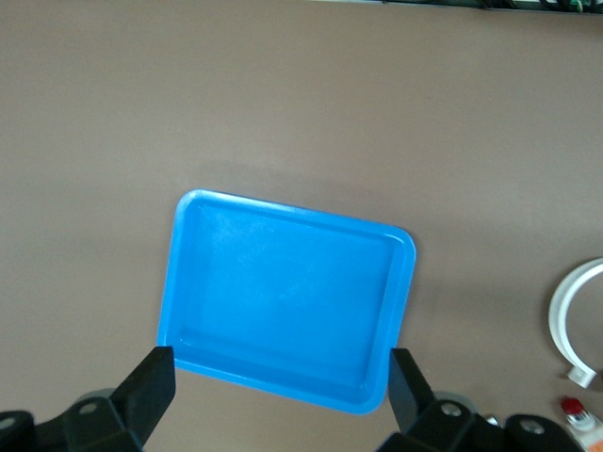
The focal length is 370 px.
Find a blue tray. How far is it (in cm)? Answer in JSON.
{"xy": [285, 296], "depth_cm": 52.9}
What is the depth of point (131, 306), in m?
0.562
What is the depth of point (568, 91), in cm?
46.4
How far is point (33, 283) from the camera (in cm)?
58.0
